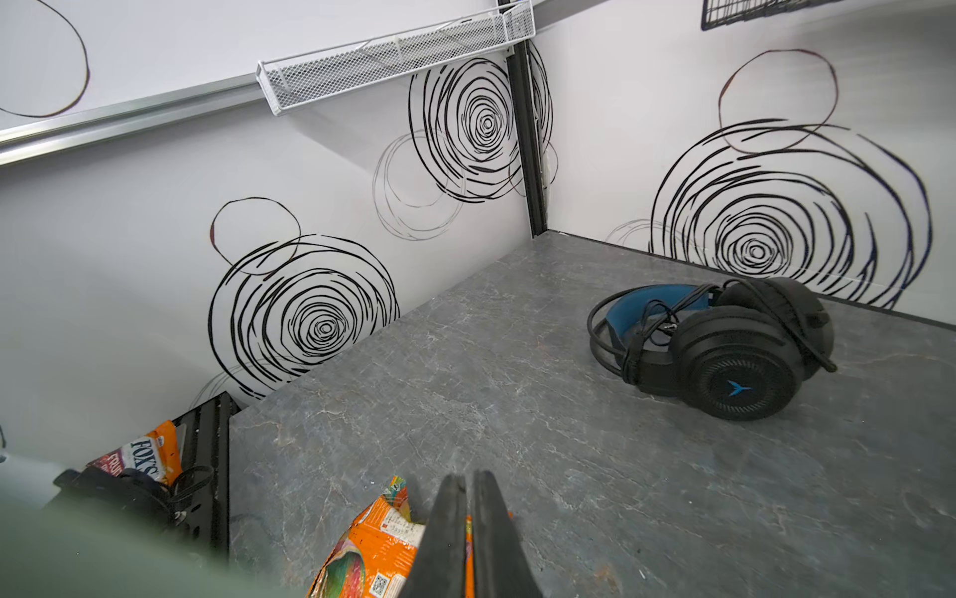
**Question:** A mislabeled point sits on the QR code at [380, 578] although it was supposed to mark the black headphones at [752, 343]. Is the mistake an offset to the right or left?
1: right 2: left
**Answer:** 2

**Question:** Suppose the black headphones at [752, 343] and the QR code at [380, 578] swapped positions. From the camera's view, which side of the QR code at [380, 578] would the black headphones at [752, 343] sit on, left or right?
1: right 2: left
**Answer:** 2

